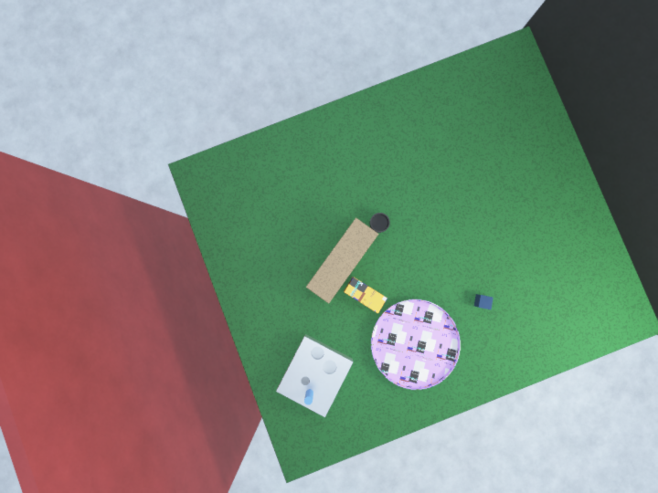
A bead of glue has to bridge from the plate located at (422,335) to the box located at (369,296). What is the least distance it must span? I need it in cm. Around 1.2cm.
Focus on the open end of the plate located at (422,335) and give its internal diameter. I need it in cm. Around 20.6cm.
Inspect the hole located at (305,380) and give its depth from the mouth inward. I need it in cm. Around 2.5cm.
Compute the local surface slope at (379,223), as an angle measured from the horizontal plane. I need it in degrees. Around 0°.
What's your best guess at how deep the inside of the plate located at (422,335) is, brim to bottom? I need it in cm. Around 1.4cm.
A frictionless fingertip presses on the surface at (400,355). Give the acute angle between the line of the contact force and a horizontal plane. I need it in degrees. Around 90°.
